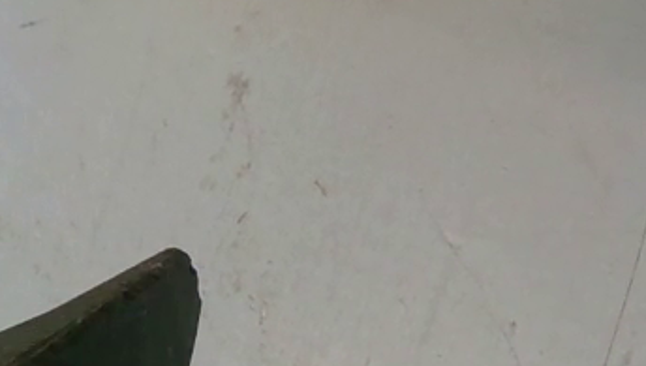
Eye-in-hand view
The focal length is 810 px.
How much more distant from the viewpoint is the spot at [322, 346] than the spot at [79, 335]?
0.198 m farther.
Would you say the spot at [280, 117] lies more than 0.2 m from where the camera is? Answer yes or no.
yes
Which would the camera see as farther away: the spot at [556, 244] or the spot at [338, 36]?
The spot at [338, 36] is more distant.
